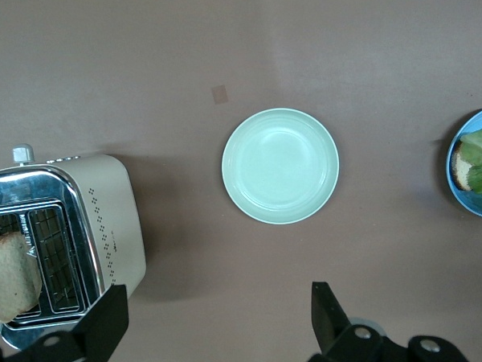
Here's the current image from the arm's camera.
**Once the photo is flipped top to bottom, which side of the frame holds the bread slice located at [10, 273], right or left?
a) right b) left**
b)

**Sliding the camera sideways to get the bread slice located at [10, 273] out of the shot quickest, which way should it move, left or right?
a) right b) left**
a)

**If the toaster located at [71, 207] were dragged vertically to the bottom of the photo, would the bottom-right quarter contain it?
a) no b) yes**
a)

